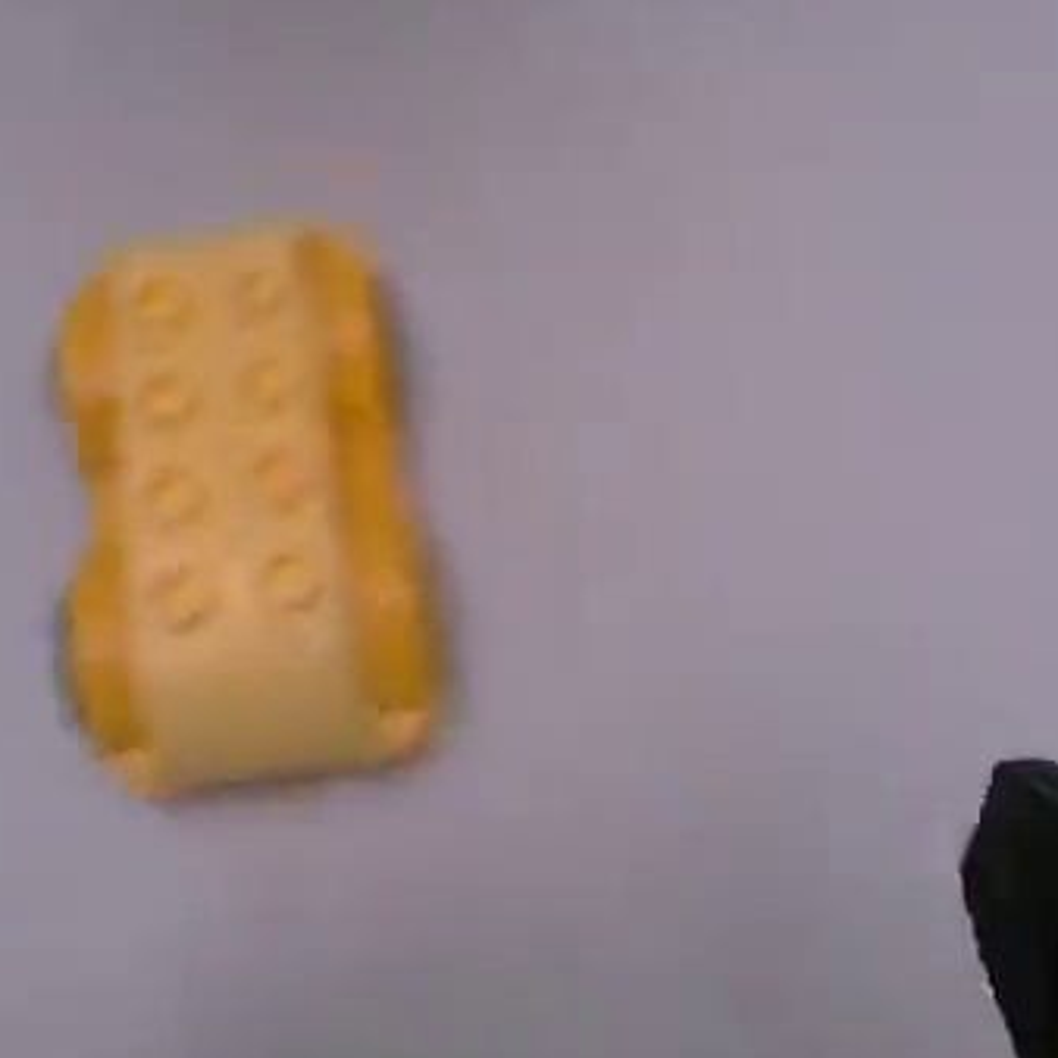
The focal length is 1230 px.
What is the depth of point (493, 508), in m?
0.217
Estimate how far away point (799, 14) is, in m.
0.255
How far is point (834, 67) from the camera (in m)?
0.249
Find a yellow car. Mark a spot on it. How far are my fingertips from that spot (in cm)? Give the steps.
Where the fingertips would meet: pixel (391, 837), depth ≈ 9.5 cm
Yellow car: pixel (239, 511), depth ≈ 18.2 cm
Ahead = object depth − fingertip depth = 18.2 − 9.5 = 8.7 cm
Right of the fingertips ≈ -2.2 cm
Down from the fingertips ≈ -1.6 cm
Total distance = √(ahead² + right² + down²) = √(8.7² + (-2.2)² + (-1.6)²) = 9.1 cm
